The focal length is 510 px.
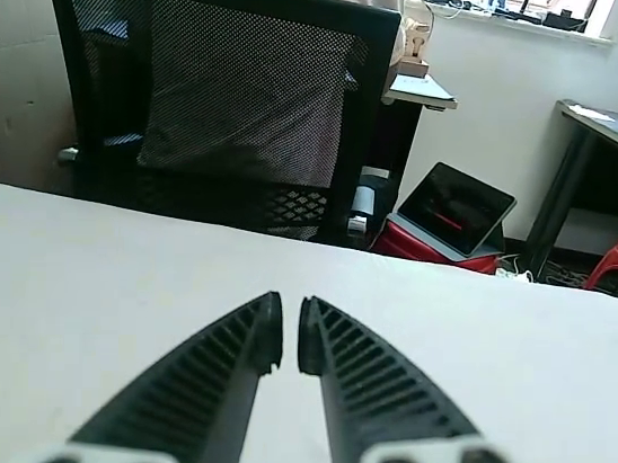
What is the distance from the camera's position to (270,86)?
0.789 m

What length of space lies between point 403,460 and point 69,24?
2.734ft

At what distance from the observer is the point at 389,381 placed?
10.0cm

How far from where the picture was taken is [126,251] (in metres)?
0.403

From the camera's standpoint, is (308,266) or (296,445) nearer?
(296,445)

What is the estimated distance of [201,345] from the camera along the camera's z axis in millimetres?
111

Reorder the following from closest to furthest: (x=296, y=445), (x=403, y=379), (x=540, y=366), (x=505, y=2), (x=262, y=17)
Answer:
1. (x=403, y=379)
2. (x=296, y=445)
3. (x=540, y=366)
4. (x=262, y=17)
5. (x=505, y=2)

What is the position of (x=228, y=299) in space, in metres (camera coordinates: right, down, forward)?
(-0.060, 0.050, 0.378)

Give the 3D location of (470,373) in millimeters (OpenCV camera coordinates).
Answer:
(114, 101, 361)

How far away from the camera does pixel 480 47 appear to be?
216.2cm

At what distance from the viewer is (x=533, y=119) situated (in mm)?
2257

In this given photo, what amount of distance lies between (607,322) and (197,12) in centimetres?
64.6

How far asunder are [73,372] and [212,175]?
1.995 feet

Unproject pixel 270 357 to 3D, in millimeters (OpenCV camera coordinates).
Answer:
(-10, 32, 129)

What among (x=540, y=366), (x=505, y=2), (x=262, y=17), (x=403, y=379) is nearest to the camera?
(x=403, y=379)

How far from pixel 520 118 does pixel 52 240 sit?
7.370 ft

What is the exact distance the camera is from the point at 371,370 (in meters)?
0.104

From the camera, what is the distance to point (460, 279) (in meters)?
0.480

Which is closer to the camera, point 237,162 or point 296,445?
point 296,445

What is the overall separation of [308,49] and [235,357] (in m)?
0.706

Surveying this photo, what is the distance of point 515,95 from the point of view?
87.57 inches

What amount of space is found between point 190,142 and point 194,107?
6.1 centimetres

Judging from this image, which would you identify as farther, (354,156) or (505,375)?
(354,156)
